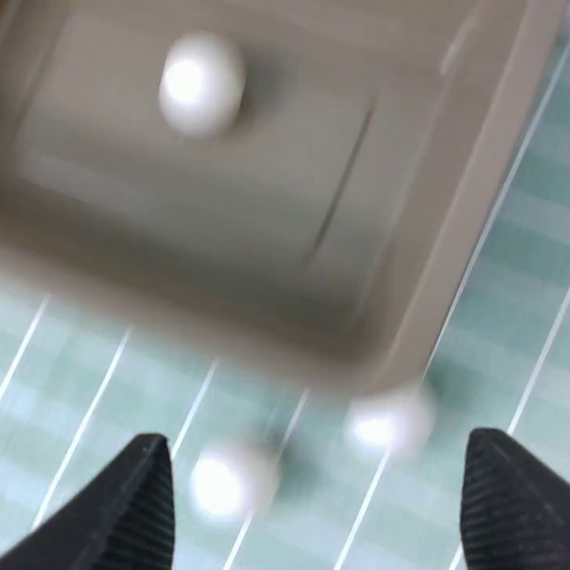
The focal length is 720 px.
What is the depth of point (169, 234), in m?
0.365
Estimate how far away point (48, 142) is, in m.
0.376
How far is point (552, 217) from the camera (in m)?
0.350
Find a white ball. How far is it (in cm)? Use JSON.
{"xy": [203, 68], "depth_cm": 34.4}
